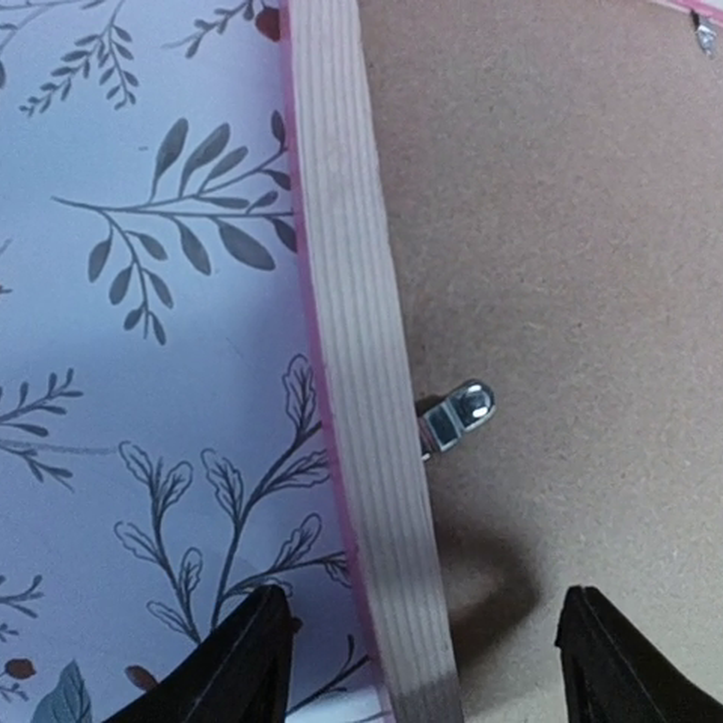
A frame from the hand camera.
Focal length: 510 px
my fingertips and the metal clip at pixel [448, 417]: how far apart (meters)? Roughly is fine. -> 0.04 meters.
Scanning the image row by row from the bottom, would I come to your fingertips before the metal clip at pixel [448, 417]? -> Yes.
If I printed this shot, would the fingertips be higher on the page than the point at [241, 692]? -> Yes.
